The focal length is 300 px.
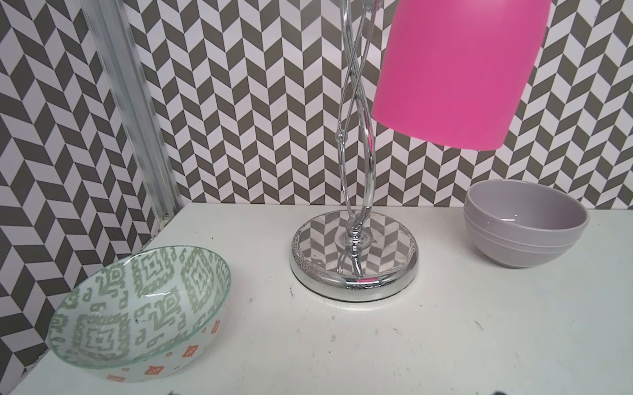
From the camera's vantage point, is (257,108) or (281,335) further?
(257,108)

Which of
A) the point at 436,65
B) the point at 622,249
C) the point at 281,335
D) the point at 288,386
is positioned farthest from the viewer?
the point at 622,249

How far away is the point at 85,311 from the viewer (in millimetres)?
251

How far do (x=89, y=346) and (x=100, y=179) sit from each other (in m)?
0.228

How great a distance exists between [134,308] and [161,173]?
24.2 cm

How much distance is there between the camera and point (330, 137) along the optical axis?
18.11 inches

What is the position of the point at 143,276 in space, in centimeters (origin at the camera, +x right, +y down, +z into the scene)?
(-17.6, 7.6, 29.6)

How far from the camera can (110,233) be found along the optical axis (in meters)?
0.403

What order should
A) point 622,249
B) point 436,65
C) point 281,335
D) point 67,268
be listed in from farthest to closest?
1. point 622,249
2. point 67,268
3. point 281,335
4. point 436,65

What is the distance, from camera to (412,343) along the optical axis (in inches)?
10.24

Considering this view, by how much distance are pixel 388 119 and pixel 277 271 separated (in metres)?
0.219

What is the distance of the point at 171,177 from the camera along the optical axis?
490 mm

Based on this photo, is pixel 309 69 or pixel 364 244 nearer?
pixel 364 244

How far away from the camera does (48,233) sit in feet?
1.026

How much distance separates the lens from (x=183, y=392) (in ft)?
0.732

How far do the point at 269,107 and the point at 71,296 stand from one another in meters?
0.316

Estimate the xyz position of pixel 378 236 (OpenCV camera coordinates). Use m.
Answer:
(0.074, 0.045, 0.362)

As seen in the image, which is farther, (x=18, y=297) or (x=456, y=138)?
(x=18, y=297)

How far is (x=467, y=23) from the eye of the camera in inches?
6.07

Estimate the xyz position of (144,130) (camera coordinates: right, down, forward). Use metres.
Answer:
(-0.253, -0.091, 0.441)

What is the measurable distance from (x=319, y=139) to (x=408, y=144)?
13.2 centimetres

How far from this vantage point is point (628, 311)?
29.1 cm

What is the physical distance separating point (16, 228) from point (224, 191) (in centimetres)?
26.3
